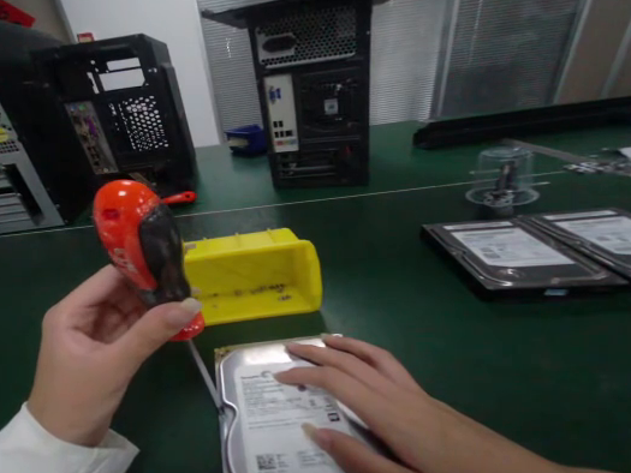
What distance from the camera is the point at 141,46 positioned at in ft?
1.59

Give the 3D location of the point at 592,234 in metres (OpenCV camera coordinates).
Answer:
(0.264, -0.006, 0.461)

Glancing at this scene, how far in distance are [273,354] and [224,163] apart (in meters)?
0.83

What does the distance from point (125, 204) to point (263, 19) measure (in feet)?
1.78

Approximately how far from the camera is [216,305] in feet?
1.19

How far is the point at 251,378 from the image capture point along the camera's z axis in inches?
10.49

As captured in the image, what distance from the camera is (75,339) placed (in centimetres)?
15.9

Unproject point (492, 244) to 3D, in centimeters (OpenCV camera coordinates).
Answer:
(16.8, 0.9, 43.8)

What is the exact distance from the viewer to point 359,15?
0.52 meters

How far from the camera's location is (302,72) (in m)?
0.56

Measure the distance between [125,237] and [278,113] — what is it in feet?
1.78

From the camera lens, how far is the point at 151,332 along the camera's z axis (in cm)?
15.2

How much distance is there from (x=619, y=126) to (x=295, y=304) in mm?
1020

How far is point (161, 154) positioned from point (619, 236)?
1.956 feet

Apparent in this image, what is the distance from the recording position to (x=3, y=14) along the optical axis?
2.10 meters

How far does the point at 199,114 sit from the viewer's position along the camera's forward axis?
2.77 meters

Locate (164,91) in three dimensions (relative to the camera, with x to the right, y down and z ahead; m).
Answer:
(-0.234, -0.307, 0.539)
